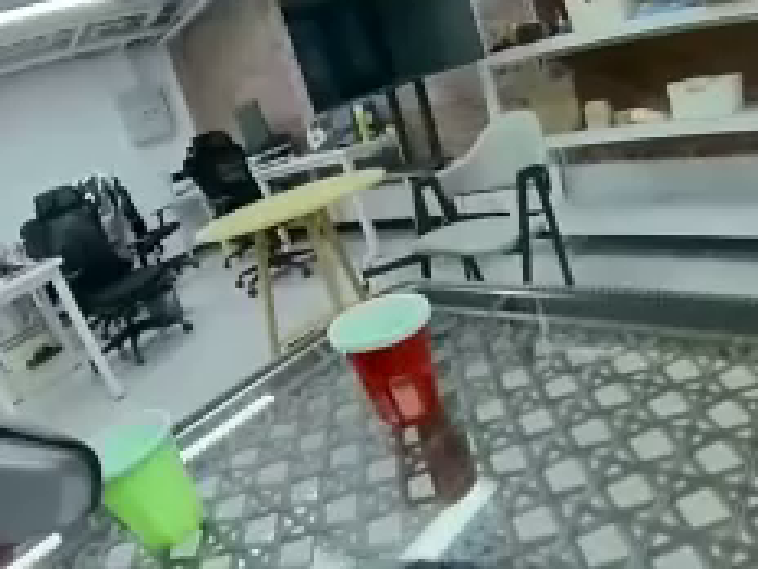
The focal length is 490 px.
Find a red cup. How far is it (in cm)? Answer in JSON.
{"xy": [380, 361], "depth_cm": 32.8}
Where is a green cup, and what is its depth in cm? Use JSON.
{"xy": [148, 482], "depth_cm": 27.0}
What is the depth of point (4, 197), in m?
3.940
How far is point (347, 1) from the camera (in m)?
2.086
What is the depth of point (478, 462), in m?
0.329
